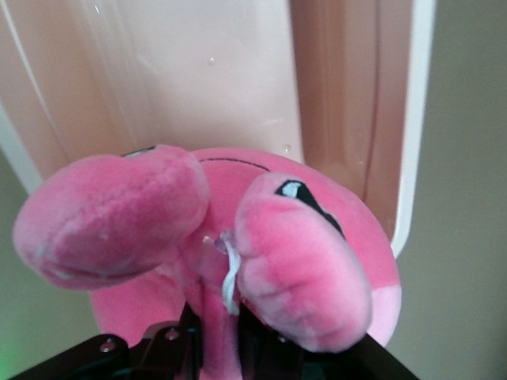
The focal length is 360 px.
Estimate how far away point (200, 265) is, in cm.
12.8
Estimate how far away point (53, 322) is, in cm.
46.3
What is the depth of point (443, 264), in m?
0.506
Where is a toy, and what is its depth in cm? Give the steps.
Location: (157, 228)
Endpoints: (88, 158), (344, 349)
Apparent size = √((344 − 88)² + (349 − 158)²) = 319 px
Physical size ≈ 10.1 cm
Depth = focal length × physical size ÷ apparent size = 360 × 10.1 ÷ 319 = 11.4 cm
